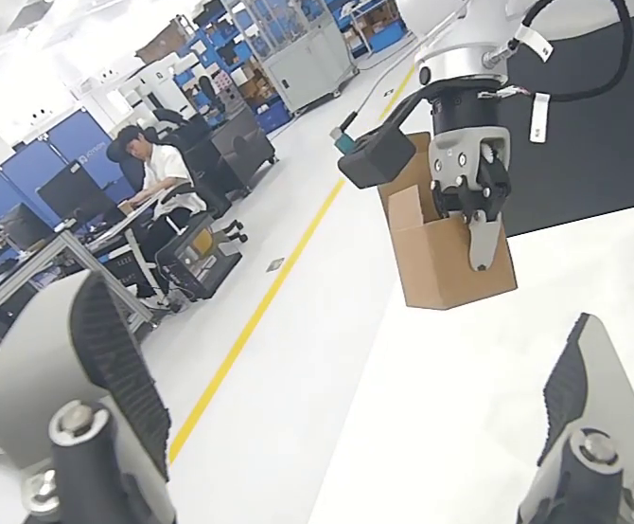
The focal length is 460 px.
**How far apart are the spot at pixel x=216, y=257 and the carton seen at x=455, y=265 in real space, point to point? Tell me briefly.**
Roughly 314cm in a straight line.

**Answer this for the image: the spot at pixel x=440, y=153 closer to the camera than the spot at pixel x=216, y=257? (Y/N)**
Y.

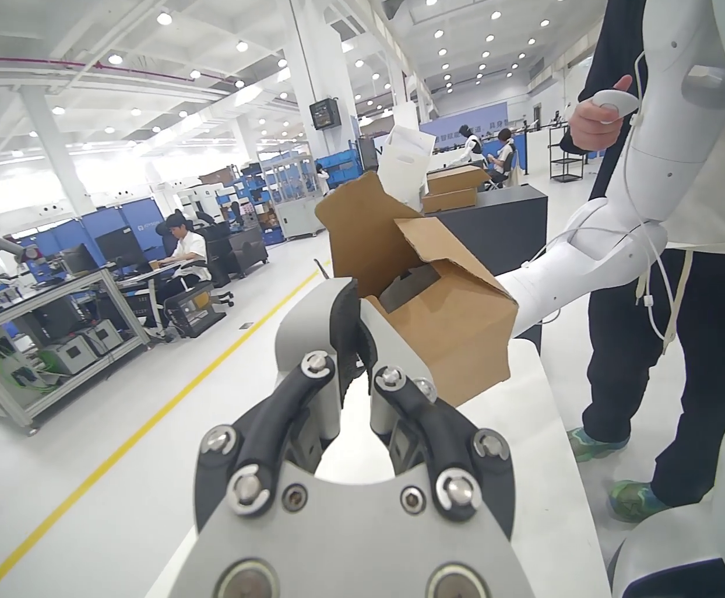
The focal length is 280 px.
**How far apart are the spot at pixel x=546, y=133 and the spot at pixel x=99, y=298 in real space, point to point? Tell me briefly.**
Roughly 786cm in a straight line.

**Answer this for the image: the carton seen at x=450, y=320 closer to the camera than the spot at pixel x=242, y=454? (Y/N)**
N.

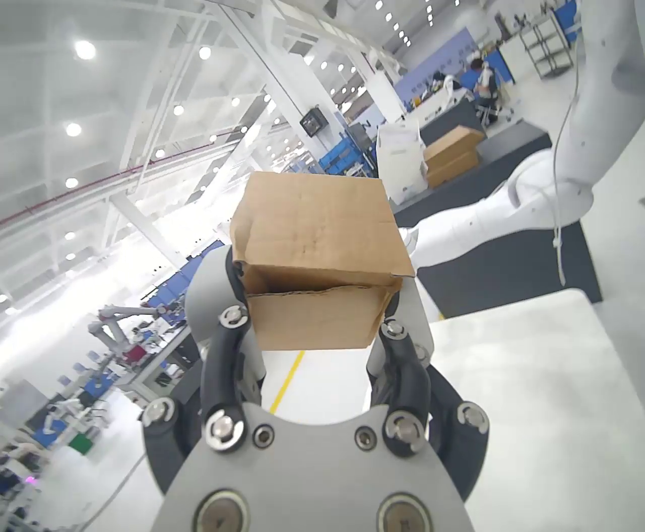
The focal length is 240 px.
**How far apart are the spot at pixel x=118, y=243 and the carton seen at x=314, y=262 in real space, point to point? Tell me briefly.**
Roughly 925cm in a straight line.

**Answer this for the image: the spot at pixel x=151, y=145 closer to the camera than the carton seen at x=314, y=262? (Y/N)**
N.

